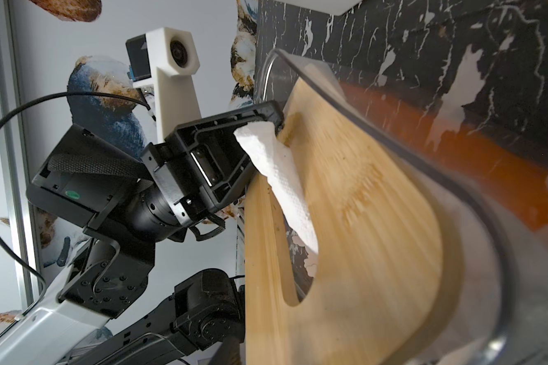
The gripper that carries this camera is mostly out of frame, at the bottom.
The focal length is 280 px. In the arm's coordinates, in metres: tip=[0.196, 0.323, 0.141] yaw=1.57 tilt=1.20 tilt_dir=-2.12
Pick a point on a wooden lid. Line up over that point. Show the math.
Wooden lid: pixel (363, 221)
Going straight down, the gripper lands at: (517, 301)
Offset right in the image: about 0.017 m, ignoring height (the point only appears left of the landing spot because of the viewpoint)
Offset up in the image: about 0.043 m
Image right, in the arm's axes = (cos(yaw), sin(yaw)) = (cos(1.57), sin(1.57)) = (0.001, 1.000)
Image up, in the arm's axes = (-sin(yaw), cos(yaw)) = (-1.000, 0.001)
Move = offset right * image right + offset up * image up = 0.017 * (0.001, 1.000) + 0.043 * (-1.000, 0.001) = (-0.043, 0.017) m
New position = tip + move = (0.196, 0.323) + (-0.043, 0.017) = (0.153, 0.340) m
Distance to move = sqrt((-0.043)^2 + 0.017^2) = 0.046 m
Already lined up (within 0.02 m)? 0.046 >= 0.02, so no
